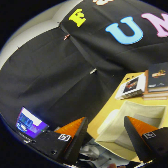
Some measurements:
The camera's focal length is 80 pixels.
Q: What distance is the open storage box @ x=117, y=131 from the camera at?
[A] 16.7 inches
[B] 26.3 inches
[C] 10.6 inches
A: C
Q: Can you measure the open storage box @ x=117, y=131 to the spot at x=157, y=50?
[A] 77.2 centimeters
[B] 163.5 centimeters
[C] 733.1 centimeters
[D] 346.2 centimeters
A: A
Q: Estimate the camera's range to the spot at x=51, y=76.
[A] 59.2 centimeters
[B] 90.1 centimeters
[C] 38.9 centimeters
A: B
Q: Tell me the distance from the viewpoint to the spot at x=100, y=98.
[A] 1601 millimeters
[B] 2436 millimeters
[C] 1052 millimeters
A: C
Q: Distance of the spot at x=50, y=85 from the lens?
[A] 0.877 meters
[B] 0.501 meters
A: A
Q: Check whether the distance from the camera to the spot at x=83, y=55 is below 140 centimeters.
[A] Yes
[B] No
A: A
